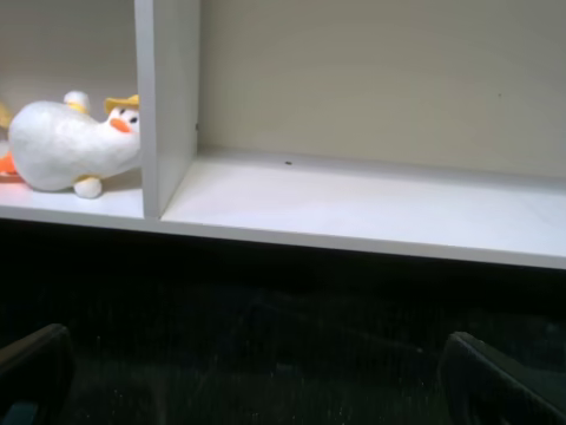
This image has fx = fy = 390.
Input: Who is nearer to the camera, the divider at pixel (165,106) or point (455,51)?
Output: the divider at pixel (165,106)
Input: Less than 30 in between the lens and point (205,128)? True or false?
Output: true
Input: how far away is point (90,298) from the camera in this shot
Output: about 13.5 in
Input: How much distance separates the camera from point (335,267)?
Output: about 16.9 in
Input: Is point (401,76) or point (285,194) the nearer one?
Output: point (285,194)
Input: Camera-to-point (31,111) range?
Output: about 12.2 in
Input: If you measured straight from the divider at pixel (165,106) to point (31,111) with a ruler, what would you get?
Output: about 4.7 in
